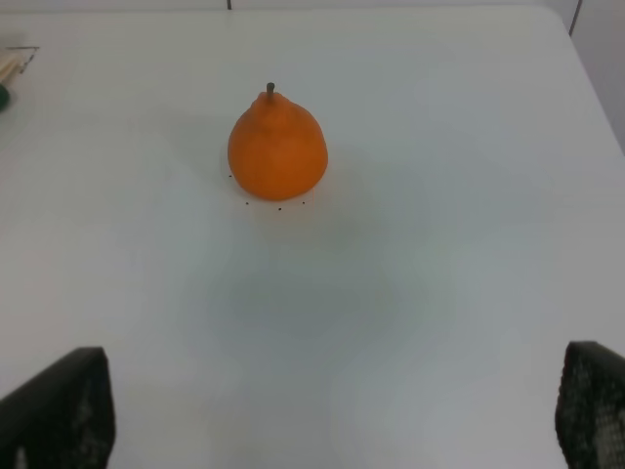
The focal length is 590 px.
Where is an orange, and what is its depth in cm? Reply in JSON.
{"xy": [276, 148], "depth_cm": 44.8}
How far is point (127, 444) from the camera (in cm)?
35.5
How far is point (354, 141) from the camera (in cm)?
54.2
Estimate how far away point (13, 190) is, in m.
0.495
